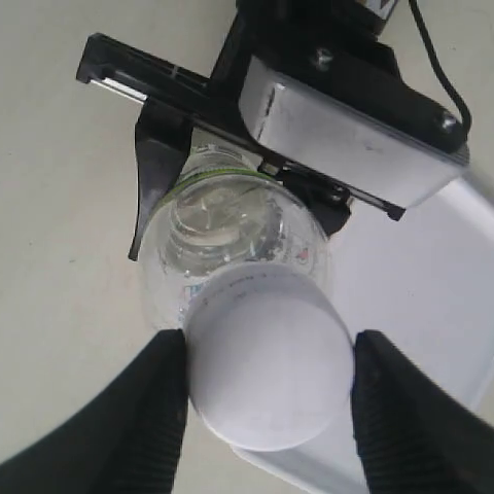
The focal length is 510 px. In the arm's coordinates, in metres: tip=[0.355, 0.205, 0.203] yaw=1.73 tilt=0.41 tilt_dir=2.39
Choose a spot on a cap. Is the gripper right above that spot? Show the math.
Cap: at (267, 376)
Spot straight below the gripper: (148, 240)
Offset right in the picture ≈ -0.010 m, ignoring height (the point only appears right of the landing spot because of the viewpoint)
Offset up in the picture ≈ 0.009 m, ignoring height (the point only appears below the landing spot because of the viewpoint)
Picture right, in the arm's axes = (cos(yaw), sin(yaw)) = (cos(1.73), sin(1.73)) = (-0.159, 0.987)
Picture up, in the arm's axes = (-sin(yaw), cos(yaw)) = (-0.987, -0.159)
Move = offset right × picture right + offset up × picture up = -0.010 × (-0.159, 0.987) + 0.009 × (-0.987, -0.159) = (-0.007, -0.011) m
Target = tip + move = (0.355, 0.205) + (-0.007, -0.011) = (0.348, 0.194) m
Distance to move = √((-0.007)² + (-0.011)²) = 0.013 m
Lined up (within 0.02 m)? 0.013 < 0.02, so yes
